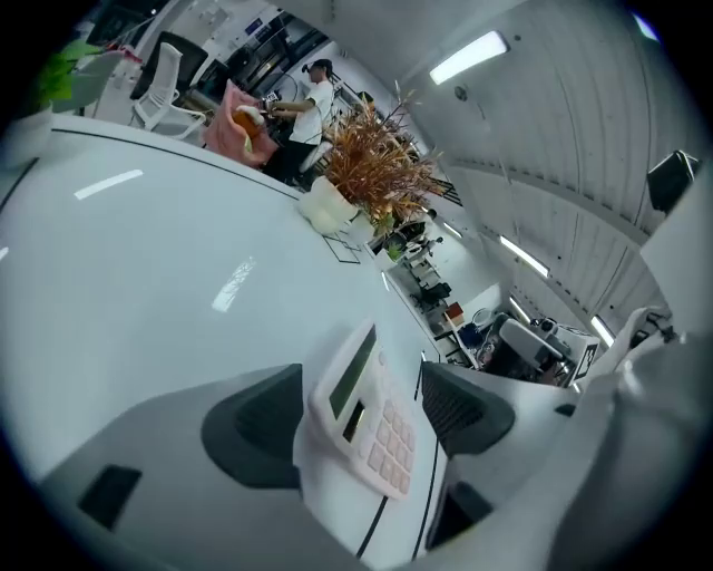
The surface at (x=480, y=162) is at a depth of 2223 mm.
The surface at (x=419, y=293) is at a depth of 4699 mm.
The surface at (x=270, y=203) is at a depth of 224 mm.
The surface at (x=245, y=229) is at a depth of 155 mm.
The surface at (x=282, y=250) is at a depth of 185 mm.
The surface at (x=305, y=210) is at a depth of 275 mm.
